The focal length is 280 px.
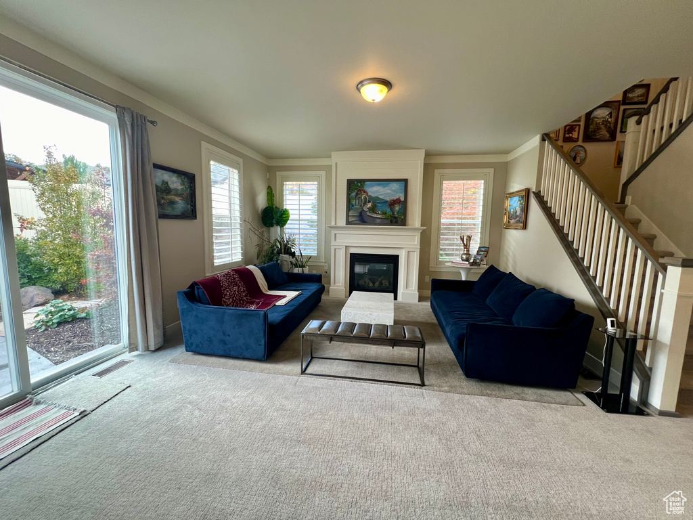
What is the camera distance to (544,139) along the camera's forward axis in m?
3.84

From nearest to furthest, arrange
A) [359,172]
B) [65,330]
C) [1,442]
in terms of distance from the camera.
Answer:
[1,442] < [65,330] < [359,172]

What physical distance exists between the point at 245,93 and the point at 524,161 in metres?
4.16

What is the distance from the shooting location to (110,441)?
174cm

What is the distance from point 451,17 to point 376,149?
10.7 ft

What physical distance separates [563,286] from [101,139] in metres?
5.14

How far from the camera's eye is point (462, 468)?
5.19 feet

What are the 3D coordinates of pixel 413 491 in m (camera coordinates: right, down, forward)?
(0.35, 1.20, 1.44)

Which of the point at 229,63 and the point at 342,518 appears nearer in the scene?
the point at 342,518

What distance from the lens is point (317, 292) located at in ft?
14.4

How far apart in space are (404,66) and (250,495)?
3129 mm

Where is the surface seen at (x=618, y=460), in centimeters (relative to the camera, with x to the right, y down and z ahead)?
(163, 120, 166)

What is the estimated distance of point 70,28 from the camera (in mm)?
1974

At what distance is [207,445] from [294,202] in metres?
4.70

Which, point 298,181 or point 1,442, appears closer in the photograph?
point 1,442

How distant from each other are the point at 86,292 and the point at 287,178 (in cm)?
393

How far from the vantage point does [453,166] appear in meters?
5.18

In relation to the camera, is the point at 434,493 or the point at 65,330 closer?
the point at 434,493

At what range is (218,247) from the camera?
429 centimetres

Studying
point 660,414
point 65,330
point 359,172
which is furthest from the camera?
point 359,172

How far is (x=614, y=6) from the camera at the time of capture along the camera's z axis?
1.65 meters

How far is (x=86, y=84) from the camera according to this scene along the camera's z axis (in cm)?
242

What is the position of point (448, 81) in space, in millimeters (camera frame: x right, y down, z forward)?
(939, -1643, 2551)
